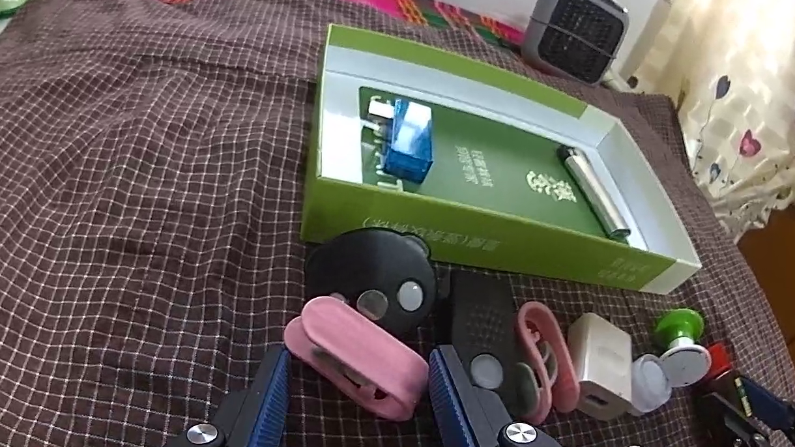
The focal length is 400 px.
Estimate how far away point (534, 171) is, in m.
0.237
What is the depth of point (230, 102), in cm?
21.4
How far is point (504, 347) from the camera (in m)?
0.134
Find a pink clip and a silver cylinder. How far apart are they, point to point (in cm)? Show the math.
Pink clip: at (356, 355), depth: about 11.7 cm
Silver cylinder: at (573, 158), depth: about 24.6 cm
Difference in the image plane: about 18.0 cm
Depth difference = 24.6 - 11.7 = 12.9 cm
Straight-line distance = sqrt(difference in the image plane^2 + depth difference^2) = sqrt(18.0^2 + 12.9^2) = 22.1 cm
